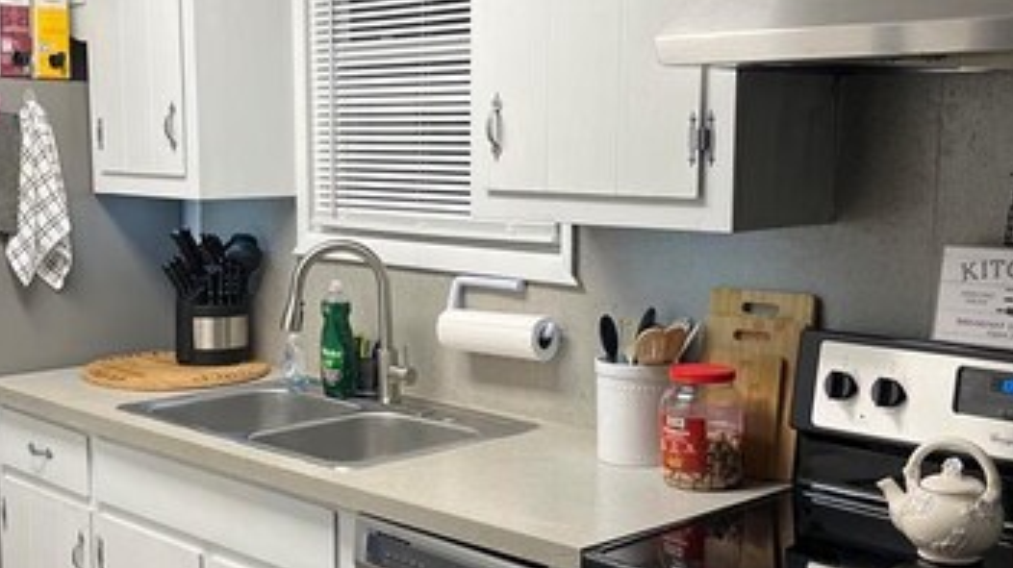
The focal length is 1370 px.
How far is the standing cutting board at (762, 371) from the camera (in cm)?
240.6
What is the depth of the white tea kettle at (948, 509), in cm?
187.3
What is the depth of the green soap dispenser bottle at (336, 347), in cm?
311.9
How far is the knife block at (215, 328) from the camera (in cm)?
343.6
